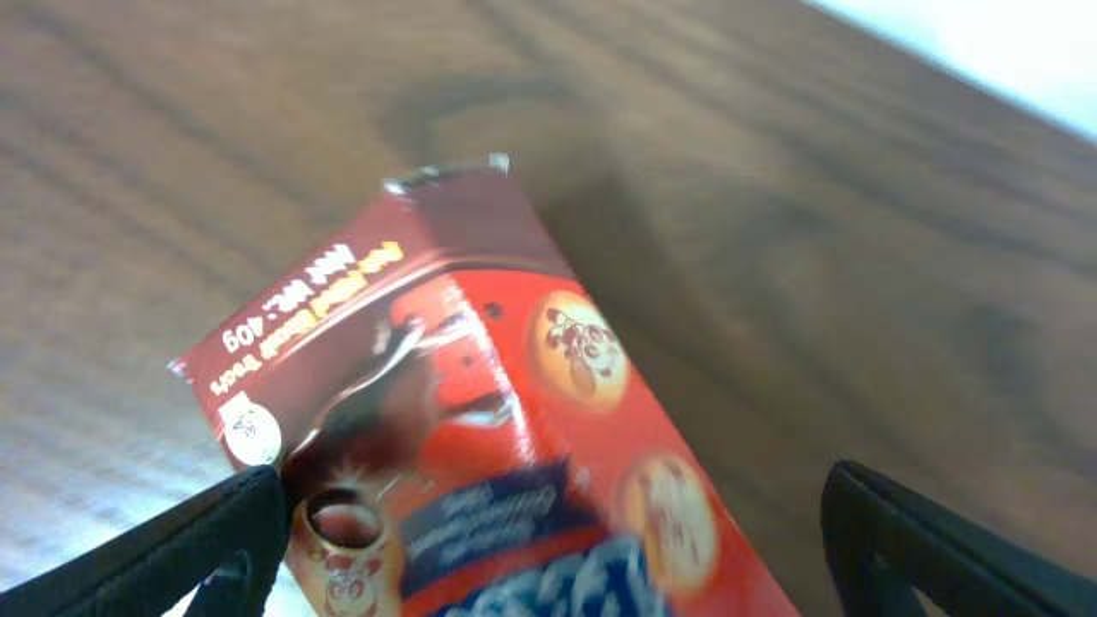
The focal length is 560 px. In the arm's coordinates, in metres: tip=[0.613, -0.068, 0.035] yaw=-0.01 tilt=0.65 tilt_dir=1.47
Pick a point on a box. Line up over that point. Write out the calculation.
Box: at (532, 463)
Going straight down, the gripper lands at: (542, 510)
Gap right in the image ~ -0.003 m
Gap up in the image ~ 0.008 m
Image right, in the arm's axes = (cos(yaw), sin(yaw)) = (cos(-0.01), sin(-0.01)) = (1.000, -0.010)
Image up, in the arm's axes = (-sin(yaw), cos(yaw)) = (0.010, 1.000)
Move = gap right * image right + gap up * image up = -0.003 * (1.000, -0.010) + 0.008 * (0.010, 1.000) = (-0.003, 0.008) m
Goal = tip + move = (0.613, -0.068) + (-0.003, 0.008) = (0.610, -0.060) m
Distance to move = sqrt((-0.003)**2 + 0.008**2) = 0.009 m
Lined up before moving (within 0.02 m)? 0.009 < 0.02, so yes
